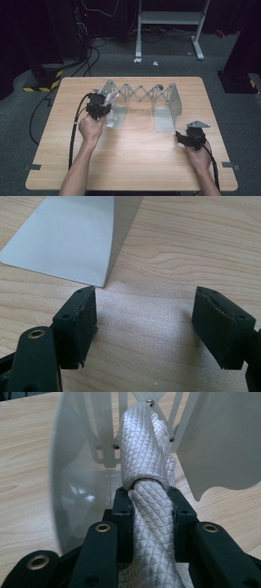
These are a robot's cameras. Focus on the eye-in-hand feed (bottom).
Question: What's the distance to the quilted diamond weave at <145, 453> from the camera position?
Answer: 99 millimeters

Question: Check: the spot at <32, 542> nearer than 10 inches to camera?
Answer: yes

